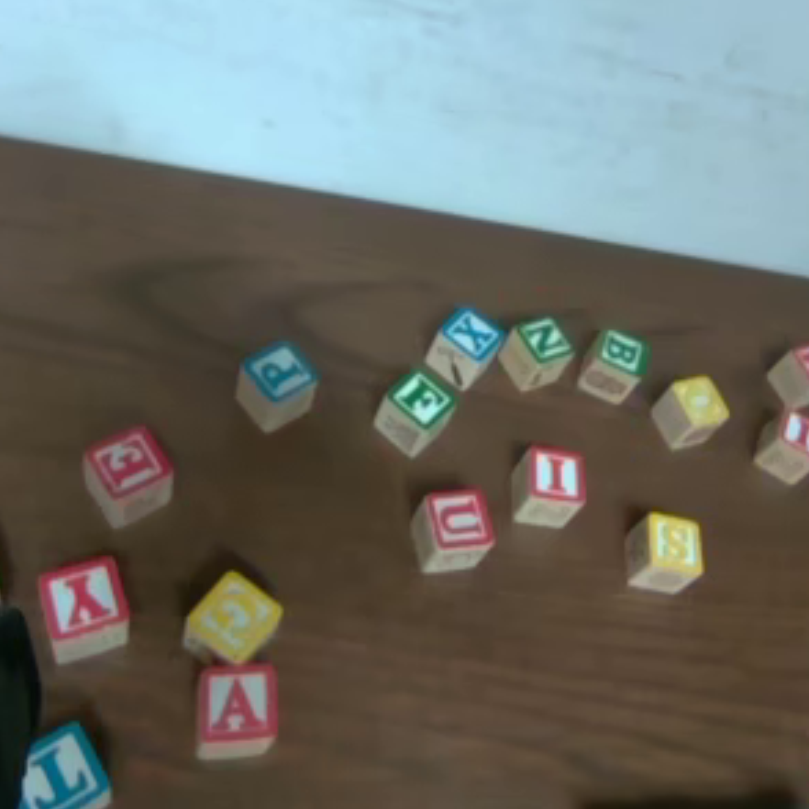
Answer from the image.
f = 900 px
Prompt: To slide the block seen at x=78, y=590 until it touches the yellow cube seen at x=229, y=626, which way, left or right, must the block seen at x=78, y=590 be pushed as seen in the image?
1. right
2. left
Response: 1

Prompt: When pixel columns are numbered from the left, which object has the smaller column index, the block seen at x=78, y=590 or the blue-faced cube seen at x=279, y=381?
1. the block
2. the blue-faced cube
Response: 1

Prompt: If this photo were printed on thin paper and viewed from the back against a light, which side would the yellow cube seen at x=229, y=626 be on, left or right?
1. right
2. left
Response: 1

